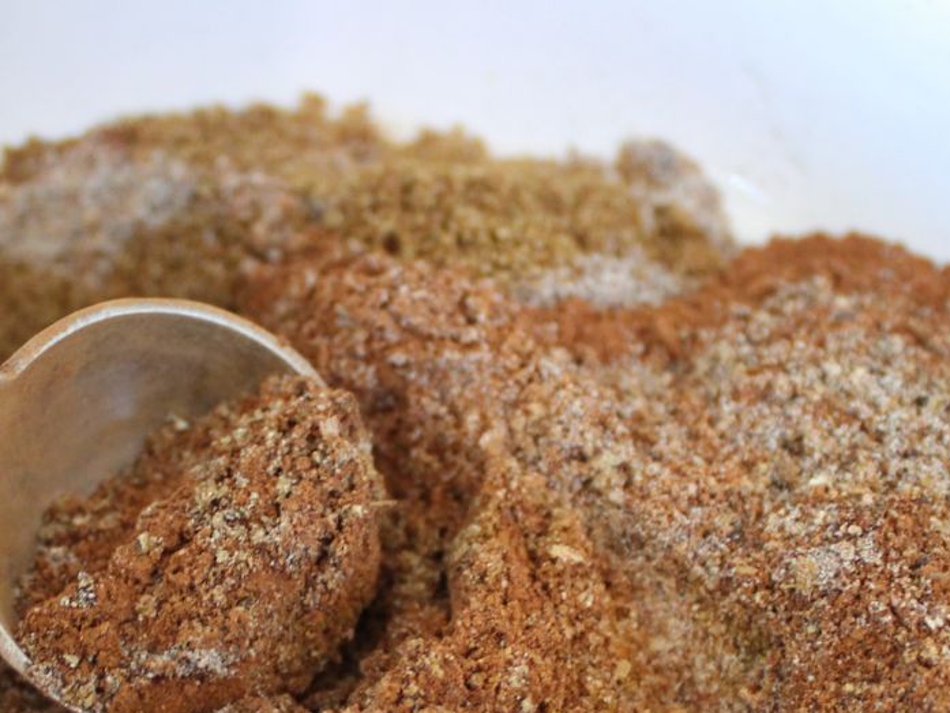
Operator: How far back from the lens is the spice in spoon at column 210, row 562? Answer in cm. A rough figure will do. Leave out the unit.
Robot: 12
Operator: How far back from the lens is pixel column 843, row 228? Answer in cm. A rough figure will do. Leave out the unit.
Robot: 14
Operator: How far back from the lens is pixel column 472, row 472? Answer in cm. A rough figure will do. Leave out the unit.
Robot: 13
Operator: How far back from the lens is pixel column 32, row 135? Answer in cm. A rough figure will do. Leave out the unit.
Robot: 14
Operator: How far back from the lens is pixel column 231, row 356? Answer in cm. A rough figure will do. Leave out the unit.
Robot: 13
